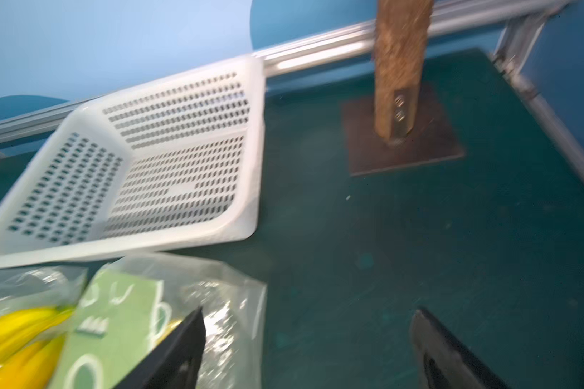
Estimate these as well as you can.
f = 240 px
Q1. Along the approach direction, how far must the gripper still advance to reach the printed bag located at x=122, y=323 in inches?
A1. 3.2

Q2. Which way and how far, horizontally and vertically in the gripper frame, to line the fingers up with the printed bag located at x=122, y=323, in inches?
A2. 6.5 to the left, 4.3 down

